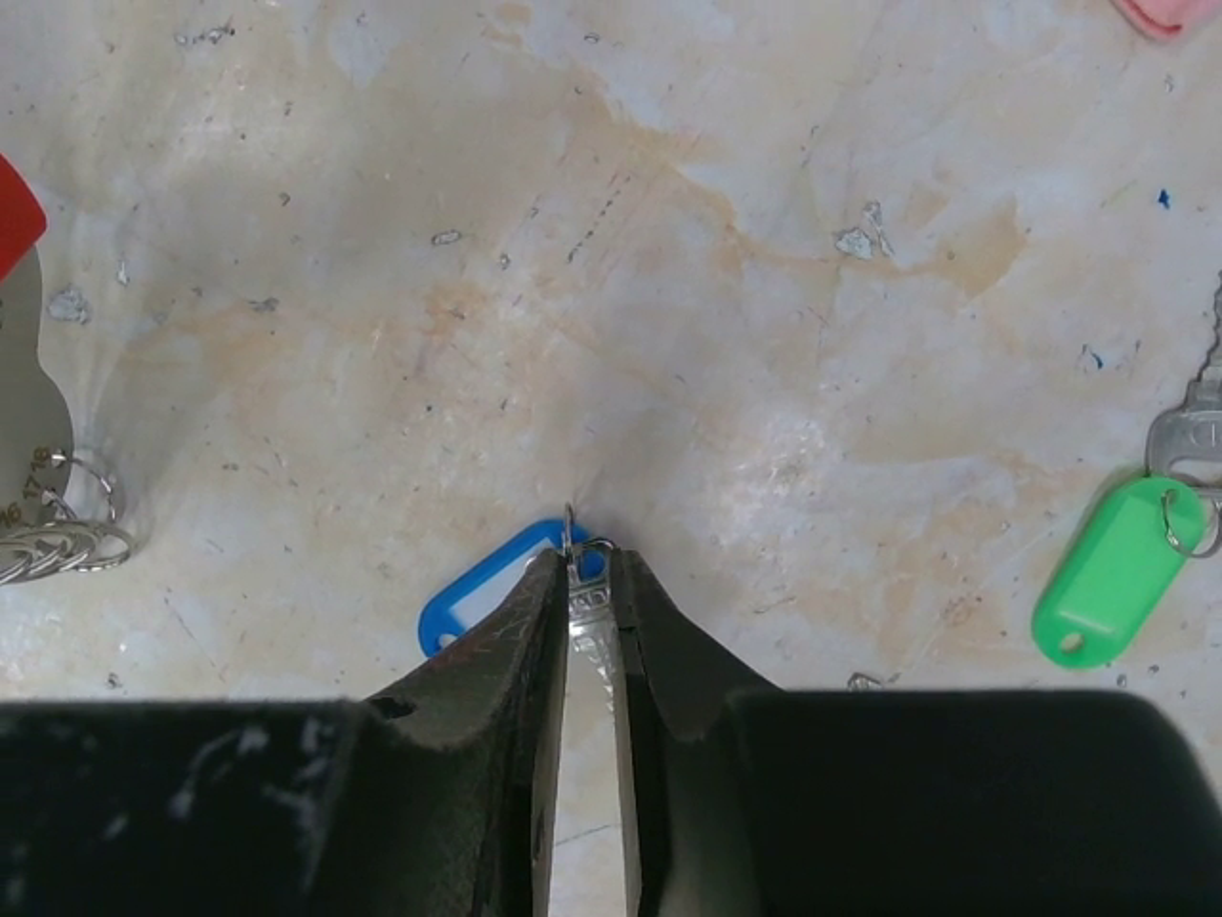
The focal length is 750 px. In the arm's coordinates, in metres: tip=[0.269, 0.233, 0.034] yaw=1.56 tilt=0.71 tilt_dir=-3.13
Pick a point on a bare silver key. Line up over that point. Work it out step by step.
Bare silver key: at (1186, 434)
Spot straight below the gripper: (595, 538)
Gap right in the image ~ 0.129 m
Gap up in the image ~ 0.025 m
Image right, in the arm's axes = (cos(yaw), sin(yaw)) = (cos(1.56), sin(1.56)) = (0.011, 1.000)
Image up, in the arm's axes = (-sin(yaw), cos(yaw)) = (-1.000, 0.011)
Move = gap right * image right + gap up * image up = 0.129 * (0.011, 1.000) + 0.025 * (-1.000, 0.011) = (-0.024, 0.129) m
New position = tip + move = (0.269, 0.233) + (-0.024, 0.129) = (0.245, 0.362) m
Length of the move = sqrt((-0.024)**2 + 0.129**2) = 0.131 m
Already lined up (within 0.02 m)? 0.131 >= 0.02, so no
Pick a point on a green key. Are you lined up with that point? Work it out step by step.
Green key: at (1121, 562)
Spot straight below the gripper: (595, 538)
Gap right in the image ~ 0.117 m
Gap up in the image ~ -0.004 m
Image right, in the arm's axes = (cos(yaw), sin(yaw)) = (cos(1.56), sin(1.56)) = (0.011, 1.000)
Image up, in the arm's axes = (-sin(yaw), cos(yaw)) = (-1.000, 0.011)
Move = gap right * image right + gap up * image up = 0.117 * (0.011, 1.000) + (-0.004) * (-1.000, 0.011) = (0.005, 0.117) m
New position = tip + move = (0.269, 0.233) + (0.005, 0.117) = (0.274, 0.350) m
Length of the move = sqrt(0.005**2 + 0.117**2) = 0.117 m
Lined up (within 0.02 m)? 0.117 >= 0.02, so no
